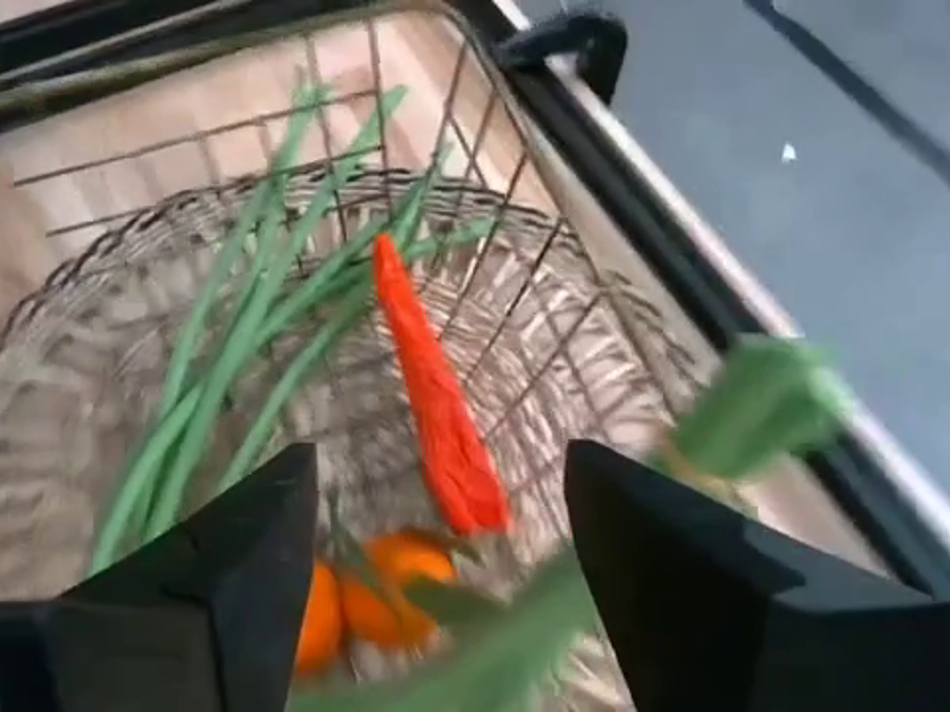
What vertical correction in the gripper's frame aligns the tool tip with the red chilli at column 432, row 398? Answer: Shift 4.3 centimetres down.
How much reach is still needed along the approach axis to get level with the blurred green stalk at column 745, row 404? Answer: About 2.9 centimetres, forward only.
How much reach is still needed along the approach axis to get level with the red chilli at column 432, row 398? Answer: About 12.2 centimetres, forward only.
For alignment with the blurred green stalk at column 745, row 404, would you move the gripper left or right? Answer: Right, I think.
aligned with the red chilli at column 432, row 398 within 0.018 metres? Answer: no
